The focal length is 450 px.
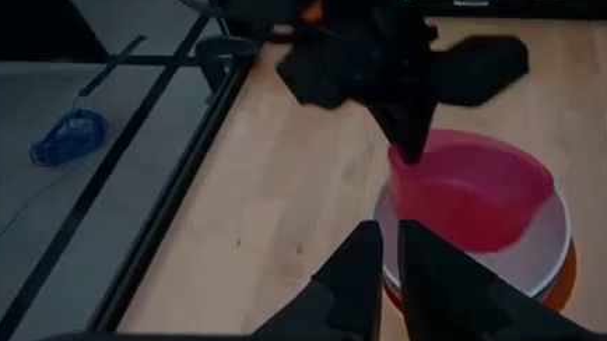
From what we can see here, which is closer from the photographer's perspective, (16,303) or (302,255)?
(302,255)

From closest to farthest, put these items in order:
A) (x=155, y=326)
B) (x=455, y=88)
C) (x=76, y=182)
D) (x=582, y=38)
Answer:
(x=455, y=88), (x=155, y=326), (x=582, y=38), (x=76, y=182)

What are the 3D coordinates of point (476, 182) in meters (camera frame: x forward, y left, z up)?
(0.367, -0.145, -0.010)

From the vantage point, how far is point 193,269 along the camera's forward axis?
20.06 inches

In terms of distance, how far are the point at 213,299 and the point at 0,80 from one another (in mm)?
2491

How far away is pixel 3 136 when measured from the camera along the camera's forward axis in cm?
212.4

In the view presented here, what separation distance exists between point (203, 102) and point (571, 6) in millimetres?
1601

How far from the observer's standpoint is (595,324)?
1.239 feet

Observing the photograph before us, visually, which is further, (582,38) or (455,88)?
(582,38)

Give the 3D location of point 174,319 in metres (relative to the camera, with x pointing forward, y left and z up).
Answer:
(0.478, 0.131, -0.152)

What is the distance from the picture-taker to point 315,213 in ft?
1.696

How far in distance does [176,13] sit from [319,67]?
2.475 m

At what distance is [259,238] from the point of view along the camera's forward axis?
51.4 cm

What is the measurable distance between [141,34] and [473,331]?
2.656m

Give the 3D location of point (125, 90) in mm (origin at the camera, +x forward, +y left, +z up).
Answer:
(2164, 820, 373)

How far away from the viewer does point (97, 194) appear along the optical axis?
1.775 m

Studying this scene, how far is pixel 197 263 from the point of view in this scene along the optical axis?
1.680ft

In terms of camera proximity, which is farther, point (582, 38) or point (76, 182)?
point (76, 182)

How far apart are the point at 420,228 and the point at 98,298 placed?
5.214ft

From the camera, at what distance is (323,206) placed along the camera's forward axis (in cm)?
52.1

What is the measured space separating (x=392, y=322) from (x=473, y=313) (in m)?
0.388

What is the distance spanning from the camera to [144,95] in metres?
2.108

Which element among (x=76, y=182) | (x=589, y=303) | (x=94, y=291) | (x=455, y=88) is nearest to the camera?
(x=455, y=88)
